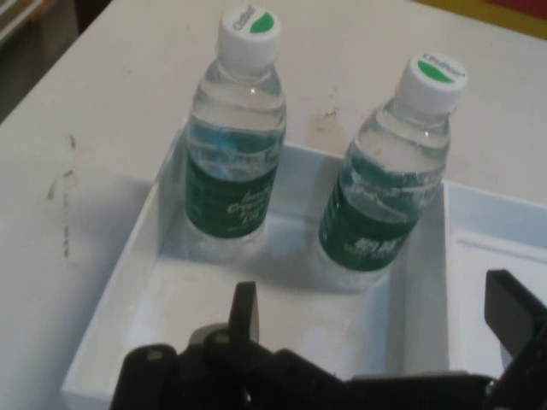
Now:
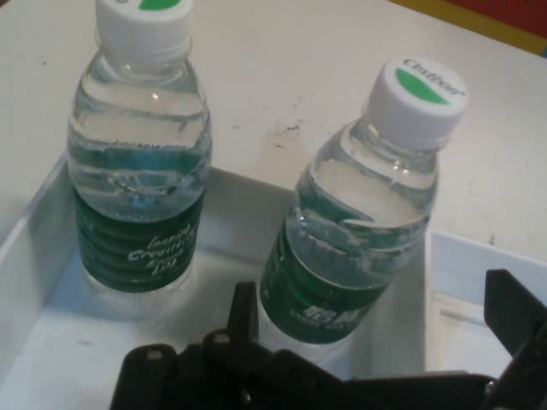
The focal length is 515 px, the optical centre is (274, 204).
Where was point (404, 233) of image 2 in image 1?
[427, 178]
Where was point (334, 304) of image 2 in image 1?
[377, 236]
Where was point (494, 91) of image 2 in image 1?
[504, 72]
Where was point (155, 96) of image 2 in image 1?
[252, 90]
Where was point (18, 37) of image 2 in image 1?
[104, 51]
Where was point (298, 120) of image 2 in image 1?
[334, 106]
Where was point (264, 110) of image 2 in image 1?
[306, 100]
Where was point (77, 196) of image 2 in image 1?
[192, 165]
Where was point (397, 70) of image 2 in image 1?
[419, 61]
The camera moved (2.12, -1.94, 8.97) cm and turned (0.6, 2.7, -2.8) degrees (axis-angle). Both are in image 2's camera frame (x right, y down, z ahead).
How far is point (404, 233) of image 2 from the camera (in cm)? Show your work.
Same point in image 1: (427, 178)
Lens distortion: small
With the camera's turn undone = (427, 178) rotated by (-0.6, -2.7, 2.8) degrees = (402, 191)
Disparity in y = 191 - 233 = -42 px
Pixels from centre = 191 - 204 = -13 px
Depth = (focal length × move down - pixels from centre × move ahead) / disparity = (515 × (-1.94) - (-13) × 8.97) / (-42) = (-999.1 - (-116.61)) / (-42) = -882.49 / (-42) = 21.0 cm
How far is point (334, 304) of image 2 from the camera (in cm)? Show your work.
Same point in image 1: (377, 236)
Lens distortion: small
With the camera's turn undone = (377, 236) rotated by (-0.6, -2.7, 2.8) degrees = (350, 246)
Disparity in y = 246 - 304 = -58 px
Pixels from centre = 246 - 204 = 42 px
Depth = (focal length × move down - pixels from centre × move ahead) / disparity = (515 × (-1.94) - 42 × 8.97) / (-58) = (-999.1 - 376.74) / (-58) = -1375.84 / (-58) = 23.7 cm
